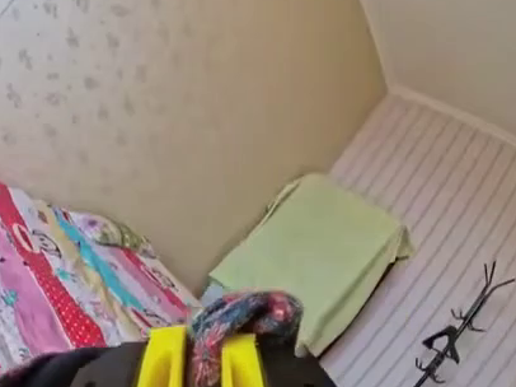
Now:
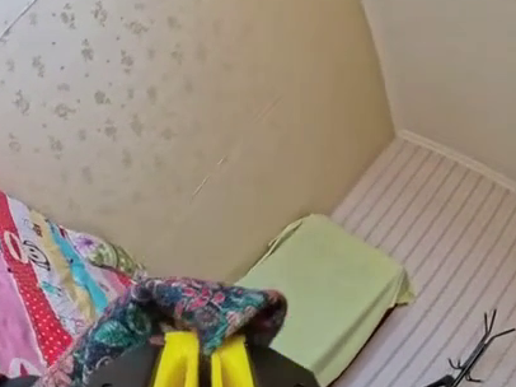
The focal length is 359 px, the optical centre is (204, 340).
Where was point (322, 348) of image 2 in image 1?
[324, 306]
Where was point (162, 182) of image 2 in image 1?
[158, 157]
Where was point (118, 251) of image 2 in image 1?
[122, 228]
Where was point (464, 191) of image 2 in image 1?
[459, 143]
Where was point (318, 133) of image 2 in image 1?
[309, 94]
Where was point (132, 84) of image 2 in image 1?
[120, 64]
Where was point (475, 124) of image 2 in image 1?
[467, 76]
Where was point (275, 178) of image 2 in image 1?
[269, 142]
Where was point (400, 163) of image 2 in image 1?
[394, 118]
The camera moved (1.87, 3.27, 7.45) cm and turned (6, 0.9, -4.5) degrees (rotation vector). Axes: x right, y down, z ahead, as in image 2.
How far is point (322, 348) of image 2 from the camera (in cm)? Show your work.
Match in image 1: (324, 306)
Lens distortion: small
Corrected for the turn = (324, 306) rotated by (-6, -0.9, 4.5) degrees = (318, 353)
Shift in y = 353 - 348 = 5 px, too small to triangulate
Estimated depth: about 235.9 cm
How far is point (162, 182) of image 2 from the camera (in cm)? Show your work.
Match in image 1: (158, 157)
Lens distortion: too large to triangulate
Estimated depth: about 190.7 cm
